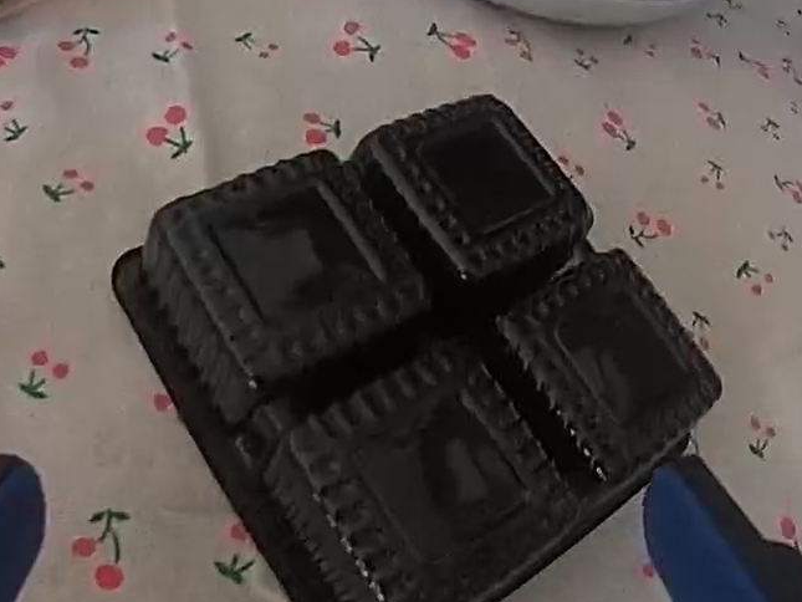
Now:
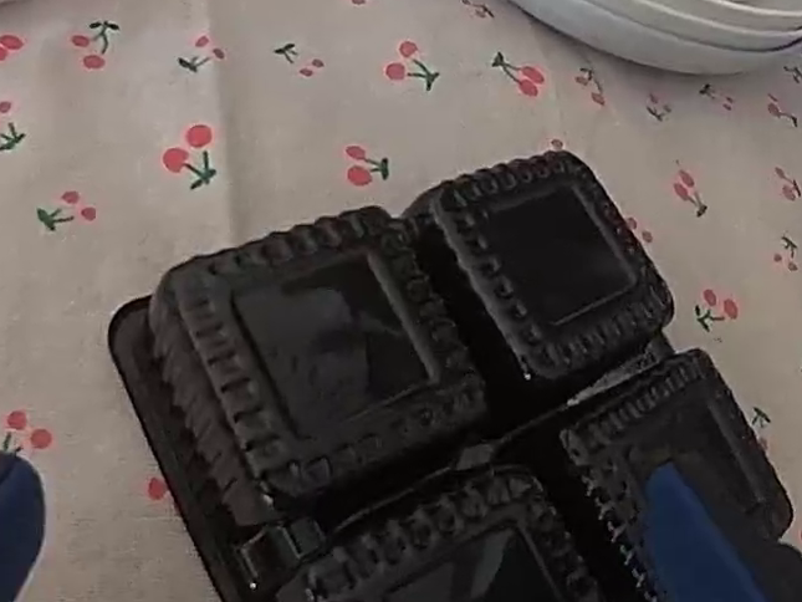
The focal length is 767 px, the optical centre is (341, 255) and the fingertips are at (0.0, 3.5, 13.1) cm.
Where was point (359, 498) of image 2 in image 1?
[329, 381]
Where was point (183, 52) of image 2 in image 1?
[156, 47]
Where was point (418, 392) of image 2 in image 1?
[369, 290]
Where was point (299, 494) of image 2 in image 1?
[277, 377]
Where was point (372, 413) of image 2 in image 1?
[332, 308]
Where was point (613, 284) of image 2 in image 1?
[534, 197]
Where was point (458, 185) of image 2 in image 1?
[393, 128]
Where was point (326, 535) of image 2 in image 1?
[302, 410]
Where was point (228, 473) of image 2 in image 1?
[216, 371]
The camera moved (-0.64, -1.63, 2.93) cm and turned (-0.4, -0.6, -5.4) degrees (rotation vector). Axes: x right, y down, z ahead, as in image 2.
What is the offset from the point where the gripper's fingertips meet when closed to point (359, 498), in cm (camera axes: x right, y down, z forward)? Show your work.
Same point in image 1: (329, 381)
Lens distortion: small
With the camera's turn undone = (329, 381) rotated by (0.4, 0.6, 5.4) degrees = (325, 374)
Disparity in y = 374 - 498 = -124 px
Pixels from centre = 374 - 255 = 119 px
Depth = (focal length * move down - pixels from centre * move ahead) / disparity = (767 * (-1.63) - 119 * 2.93) / (-124) = (-1250.21 - 348.67) / (-124) = -1598.88 / (-124) = 12.9 cm
Right of the camera = (x - centre x) * depth / focal length = (359 - 341) * 12.9 / 767 = 0.3 cm
Down from the camera = (y - centre y) * depth / focal length = (498 - 255) * 12.9 / 767 = 4.1 cm
Offset = (right, down, depth) - fingertips = (0.3, 4.1, 12.9) - (0.0, 3.5, 13.1) = (0.3, 0.6, -0.2) cm
Between the fingers? yes
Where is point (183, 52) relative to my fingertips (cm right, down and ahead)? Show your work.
Same point in image 1: (156, 47)
Lens distortion: too large to triangulate
Estimated depth ≈ 19.6 cm
Right of the camera ≈ -4.2 cm
Down from the camera ≈ -5.4 cm
Offset = (right, down, depth) - fingertips = (-4.2, -5.4, 19.6) - (0.0, 3.5, 13.1) = (-4.2, -8.9, 6.5) cm
Between the fingers? no
